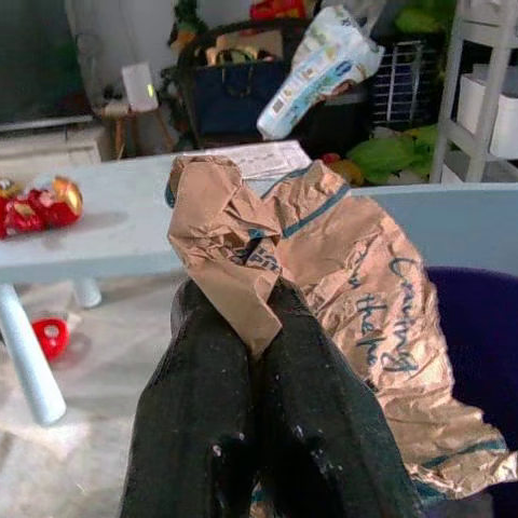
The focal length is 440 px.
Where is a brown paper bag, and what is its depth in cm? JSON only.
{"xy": [330, 242], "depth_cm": 12.5}
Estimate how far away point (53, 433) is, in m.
1.044
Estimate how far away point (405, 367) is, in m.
0.112
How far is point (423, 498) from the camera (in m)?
0.090
